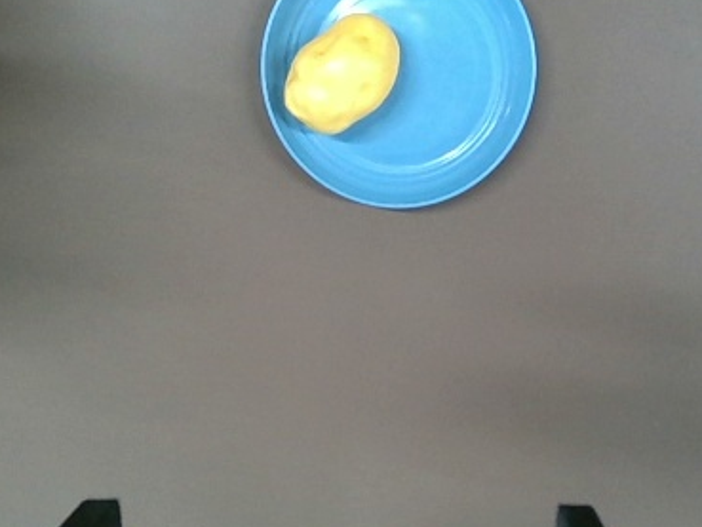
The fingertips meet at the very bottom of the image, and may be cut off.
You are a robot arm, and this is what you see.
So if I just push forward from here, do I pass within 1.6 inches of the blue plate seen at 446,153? no
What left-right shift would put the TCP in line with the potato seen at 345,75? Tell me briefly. 0.8 inches to the left or so.
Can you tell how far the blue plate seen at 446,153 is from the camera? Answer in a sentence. I'd estimate 21.9 inches.
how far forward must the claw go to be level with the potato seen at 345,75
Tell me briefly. 14.1 inches in the pointing direction.
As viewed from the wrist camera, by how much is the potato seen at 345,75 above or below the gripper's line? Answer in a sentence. The potato seen at 345,75 is 5.5 inches up.
